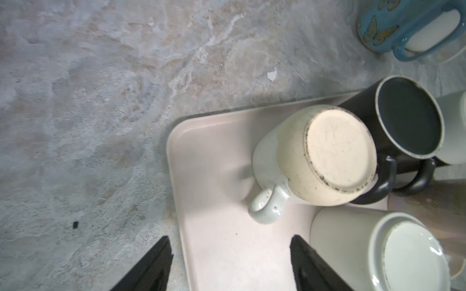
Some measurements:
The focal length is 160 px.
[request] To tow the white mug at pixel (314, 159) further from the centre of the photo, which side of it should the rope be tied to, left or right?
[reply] right
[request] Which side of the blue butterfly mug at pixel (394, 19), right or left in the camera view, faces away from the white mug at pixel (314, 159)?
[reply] right
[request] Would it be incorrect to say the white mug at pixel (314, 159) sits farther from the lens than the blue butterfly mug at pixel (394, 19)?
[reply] yes
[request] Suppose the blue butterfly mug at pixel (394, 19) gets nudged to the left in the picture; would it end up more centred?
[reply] yes
